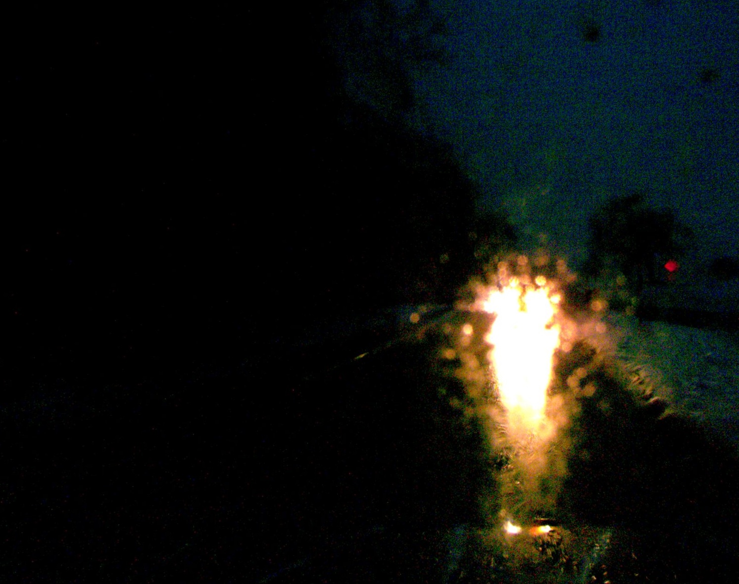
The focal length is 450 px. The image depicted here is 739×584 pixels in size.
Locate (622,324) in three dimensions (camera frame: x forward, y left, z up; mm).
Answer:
(13532, -8402, -1083)

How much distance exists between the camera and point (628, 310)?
891 inches

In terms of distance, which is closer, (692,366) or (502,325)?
(692,366)

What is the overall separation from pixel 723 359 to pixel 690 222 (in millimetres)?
20199

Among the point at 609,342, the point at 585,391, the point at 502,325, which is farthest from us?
the point at 502,325

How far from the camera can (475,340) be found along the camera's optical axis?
1389 cm

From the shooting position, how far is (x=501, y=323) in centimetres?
1866

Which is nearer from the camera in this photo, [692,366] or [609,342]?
[692,366]

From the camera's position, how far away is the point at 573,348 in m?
10.8

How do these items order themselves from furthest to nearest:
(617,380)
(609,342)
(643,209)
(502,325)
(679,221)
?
(643,209) → (679,221) → (502,325) → (609,342) → (617,380)

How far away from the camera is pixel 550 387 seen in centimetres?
699

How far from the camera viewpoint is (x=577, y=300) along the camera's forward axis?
110ft

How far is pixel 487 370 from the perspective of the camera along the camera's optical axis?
352 inches

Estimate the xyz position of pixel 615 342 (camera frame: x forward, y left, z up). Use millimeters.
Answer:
(10096, -6062, -1248)

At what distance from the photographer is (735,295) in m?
22.2

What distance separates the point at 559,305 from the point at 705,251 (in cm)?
960

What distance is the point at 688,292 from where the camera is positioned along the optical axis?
26957 millimetres

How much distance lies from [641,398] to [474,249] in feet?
155

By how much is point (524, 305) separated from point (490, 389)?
13035mm

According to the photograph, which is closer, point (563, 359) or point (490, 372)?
point (490, 372)

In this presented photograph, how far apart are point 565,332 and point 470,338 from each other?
3306mm

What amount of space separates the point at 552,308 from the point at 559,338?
14134 millimetres

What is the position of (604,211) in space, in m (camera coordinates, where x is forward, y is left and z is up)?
(46.88, -26.66, 9.20)
